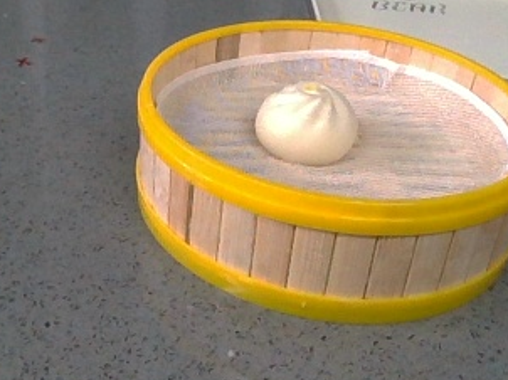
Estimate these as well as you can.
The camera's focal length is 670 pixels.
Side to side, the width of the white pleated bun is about 5.8 centimeters.
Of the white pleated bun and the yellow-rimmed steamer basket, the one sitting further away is the white pleated bun.
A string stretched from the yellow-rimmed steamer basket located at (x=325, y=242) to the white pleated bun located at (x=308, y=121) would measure 9.4 centimeters.
